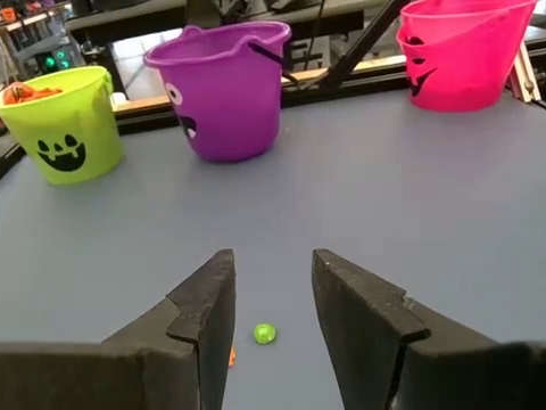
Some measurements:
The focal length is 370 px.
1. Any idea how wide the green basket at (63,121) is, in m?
I'd put it at 0.120 m.
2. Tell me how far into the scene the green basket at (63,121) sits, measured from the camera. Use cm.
It's 43.0 cm away.
